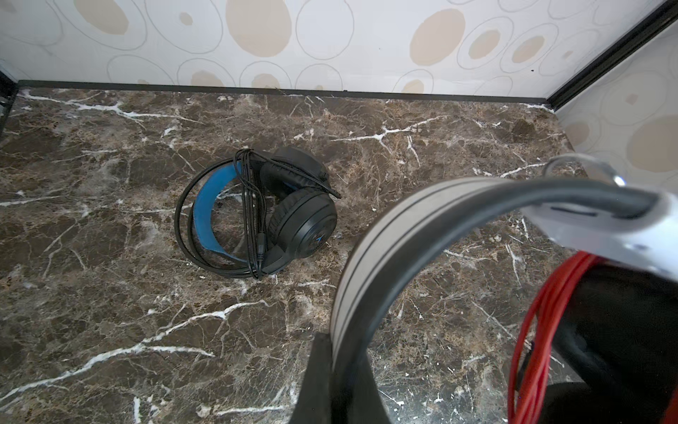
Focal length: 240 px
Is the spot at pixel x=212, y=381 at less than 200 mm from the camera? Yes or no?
no
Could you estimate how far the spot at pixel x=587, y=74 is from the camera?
573 mm
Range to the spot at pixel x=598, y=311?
110 mm
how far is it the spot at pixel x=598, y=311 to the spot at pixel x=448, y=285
304 mm
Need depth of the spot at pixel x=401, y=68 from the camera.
512 mm
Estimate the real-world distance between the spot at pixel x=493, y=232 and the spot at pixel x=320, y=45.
461 mm
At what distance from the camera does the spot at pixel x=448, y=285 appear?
398 mm
